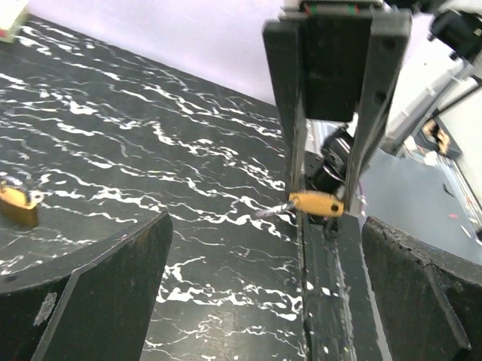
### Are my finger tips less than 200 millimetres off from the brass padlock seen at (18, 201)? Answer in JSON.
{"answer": false}

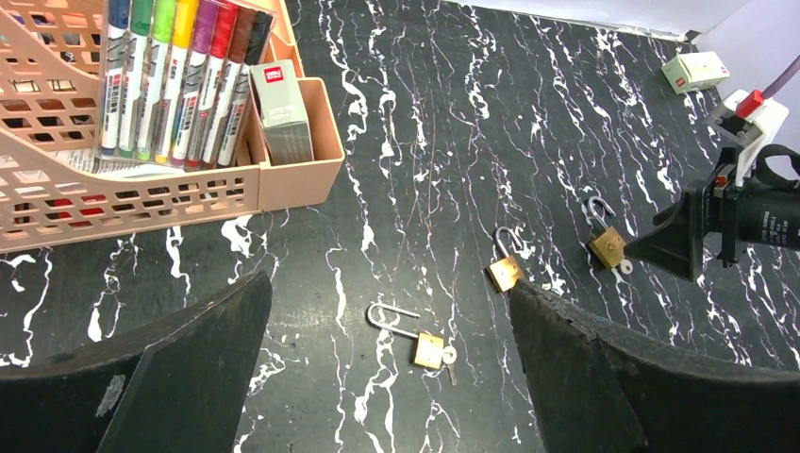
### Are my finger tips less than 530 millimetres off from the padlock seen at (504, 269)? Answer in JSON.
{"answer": true}

